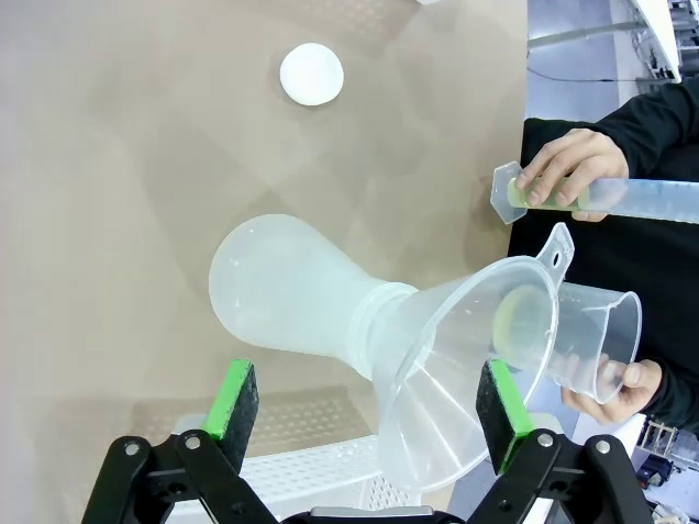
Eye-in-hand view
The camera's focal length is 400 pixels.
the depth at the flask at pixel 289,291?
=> 0.321 m
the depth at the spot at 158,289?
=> 0.270 m
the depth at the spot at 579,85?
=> 2.202 m
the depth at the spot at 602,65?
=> 2.426 m
